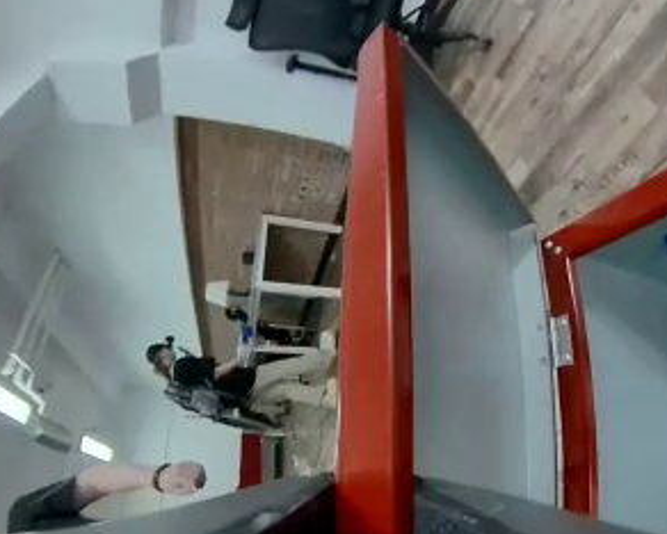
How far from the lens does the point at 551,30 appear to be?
880 mm

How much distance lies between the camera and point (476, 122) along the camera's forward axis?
1271mm

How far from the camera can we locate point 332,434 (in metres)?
2.648

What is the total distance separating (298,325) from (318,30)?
11.759 ft

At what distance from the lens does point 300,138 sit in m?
2.489

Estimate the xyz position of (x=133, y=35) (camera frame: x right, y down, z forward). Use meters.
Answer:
(-1.147, -1.336, 1.699)

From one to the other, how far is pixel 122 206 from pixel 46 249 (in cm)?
116.4

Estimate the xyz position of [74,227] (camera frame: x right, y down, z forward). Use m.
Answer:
(-2.359, -0.412, 2.826)

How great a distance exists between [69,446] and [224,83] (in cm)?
409.7

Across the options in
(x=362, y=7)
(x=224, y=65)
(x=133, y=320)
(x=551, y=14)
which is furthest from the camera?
(x=133, y=320)

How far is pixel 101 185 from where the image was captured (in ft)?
8.322

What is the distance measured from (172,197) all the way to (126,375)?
4225 mm

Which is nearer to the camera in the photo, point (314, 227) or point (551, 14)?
point (551, 14)

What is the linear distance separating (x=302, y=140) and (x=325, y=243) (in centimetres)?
111.3

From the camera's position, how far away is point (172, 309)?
3936 millimetres

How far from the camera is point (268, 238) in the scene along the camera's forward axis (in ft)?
10.791

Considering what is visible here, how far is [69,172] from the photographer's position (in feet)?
7.861

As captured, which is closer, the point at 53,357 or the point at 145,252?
the point at 145,252

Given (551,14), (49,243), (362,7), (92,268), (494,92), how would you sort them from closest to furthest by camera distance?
(551,14)
(494,92)
(362,7)
(49,243)
(92,268)

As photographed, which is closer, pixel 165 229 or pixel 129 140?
pixel 129 140

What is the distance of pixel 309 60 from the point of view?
191.0 cm

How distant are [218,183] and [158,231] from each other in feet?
2.452

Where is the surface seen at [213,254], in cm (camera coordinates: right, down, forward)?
(-119.6, -13.7, 341.3)
